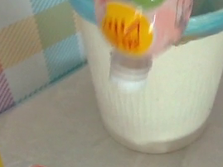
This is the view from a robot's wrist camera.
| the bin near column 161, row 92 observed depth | 450 millimetres. |
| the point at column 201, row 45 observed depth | 389 millimetres. |
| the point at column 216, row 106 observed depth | 661 millimetres. |
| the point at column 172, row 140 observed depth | 553 millimetres. |
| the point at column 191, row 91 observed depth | 451 millimetres. |
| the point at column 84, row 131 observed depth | 647 millimetres. |
